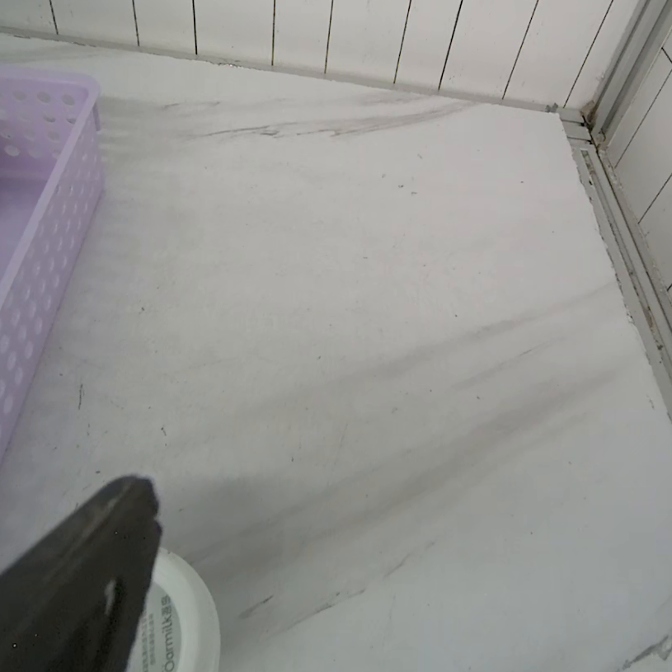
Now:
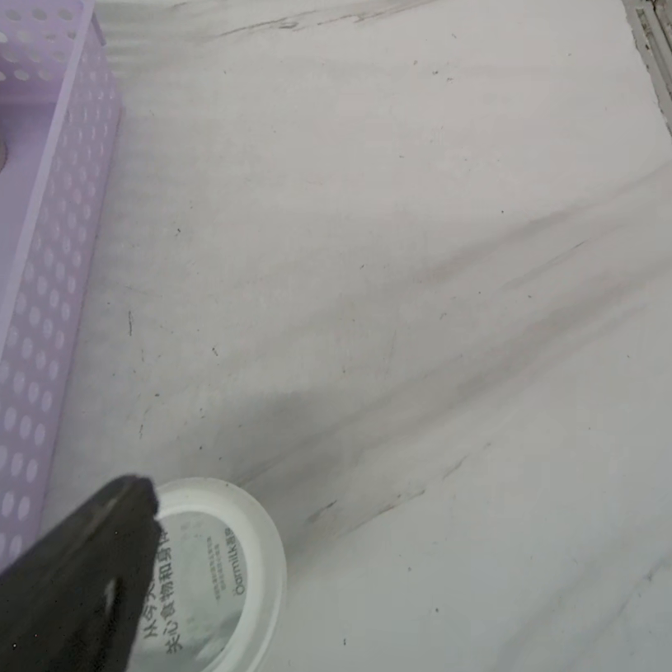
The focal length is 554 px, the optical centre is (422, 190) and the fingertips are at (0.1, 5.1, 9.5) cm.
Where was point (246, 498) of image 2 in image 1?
[189, 570]
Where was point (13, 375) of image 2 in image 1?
out of view
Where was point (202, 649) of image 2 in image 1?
out of view
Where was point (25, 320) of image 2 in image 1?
out of view
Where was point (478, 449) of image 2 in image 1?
[421, 548]
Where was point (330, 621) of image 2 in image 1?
out of view
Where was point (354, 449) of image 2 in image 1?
[296, 541]
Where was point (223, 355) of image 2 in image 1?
[172, 435]
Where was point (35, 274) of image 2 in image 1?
[1, 332]
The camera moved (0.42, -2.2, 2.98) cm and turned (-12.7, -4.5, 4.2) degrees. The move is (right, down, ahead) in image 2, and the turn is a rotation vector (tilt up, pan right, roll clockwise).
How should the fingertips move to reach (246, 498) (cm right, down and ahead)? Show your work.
Match in image 1: (189, 570)
Lens distortion: small
Without the rotation = (189, 570) rotated by (12.7, 4.5, -4.2) degrees = (282, 416)
Shift in y = 416 - 498 = -82 px
Pixels from centre = 416 - 190 = 226 px
Depth = (focal length * move down - pixels from centre * move ahead) / shift = (554 * (-2.2) - 226 * 2.98) / (-82) = (-1218.8 - 673.48) / (-82) = -1892.28 / (-82) = 23.1 cm
Right of the camera ≈ -7.3 cm
Down from the camera ≈ 12.0 cm
Offset = (right, down, depth) - fingertips = (-7.3, 12.0, 23.1) - (0.1, 5.1, 9.5) = (-7.4, 6.9, 13.6) cm
Between the fingers? no
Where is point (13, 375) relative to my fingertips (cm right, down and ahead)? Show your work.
Match in image 1: out of view, so can't triangulate
Depth ≈ 23.9 cm
Right of the camera ≈ -17.7 cm
Down from the camera ≈ 7.4 cm
Offset = (right, down, depth) - fingertips = (-17.7, 7.4, 23.9) - (0.1, 5.1, 9.5) = (-17.8, 2.3, 14.4) cm
Between the fingers? no
